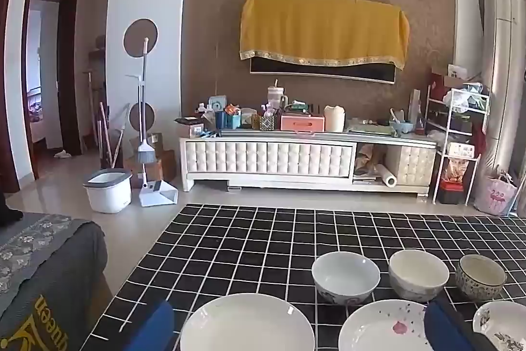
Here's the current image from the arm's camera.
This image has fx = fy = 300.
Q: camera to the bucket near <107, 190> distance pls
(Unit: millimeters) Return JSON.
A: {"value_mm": 1519}
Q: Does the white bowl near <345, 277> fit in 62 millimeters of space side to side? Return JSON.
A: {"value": false}
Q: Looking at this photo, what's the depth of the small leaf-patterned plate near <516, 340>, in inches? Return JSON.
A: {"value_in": 14.5}
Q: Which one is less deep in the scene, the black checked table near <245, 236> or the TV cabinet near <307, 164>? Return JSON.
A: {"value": "black checked table"}
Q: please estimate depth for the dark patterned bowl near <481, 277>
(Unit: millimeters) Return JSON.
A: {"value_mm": 462}
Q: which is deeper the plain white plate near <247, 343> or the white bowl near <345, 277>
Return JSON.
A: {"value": "white bowl"}
